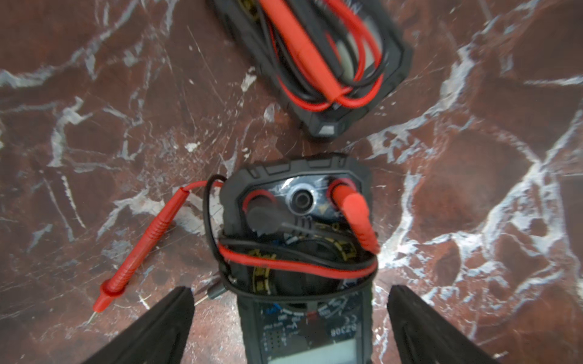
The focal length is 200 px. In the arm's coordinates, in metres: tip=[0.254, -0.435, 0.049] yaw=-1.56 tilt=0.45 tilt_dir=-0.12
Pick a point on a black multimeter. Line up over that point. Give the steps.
Black multimeter: at (312, 325)
Going straight down, the gripper lands at: (290, 296)
Offset right in the image: about 0.011 m
Offset up in the image: about -0.013 m
Image right, in the arm's axes = (cos(yaw), sin(yaw)) = (cos(-1.56), sin(-1.56)) = (0.011, -1.000)
Image up, in the arm's axes = (-sin(yaw), cos(yaw)) = (1.000, 0.011)
Move = offset right * image right + offset up * image up = 0.011 * (0.011, -1.000) + (-0.013) * (1.000, 0.011) = (-0.013, -0.011) m
New position = tip + move = (0.254, -0.435) + (-0.013, -0.011) = (0.241, -0.446) m
Length of the move = sqrt((-0.013)^2 + (-0.011)^2) = 0.017 m
Lined up before moving (within 0.02 m)? 0.017 < 0.02, so yes
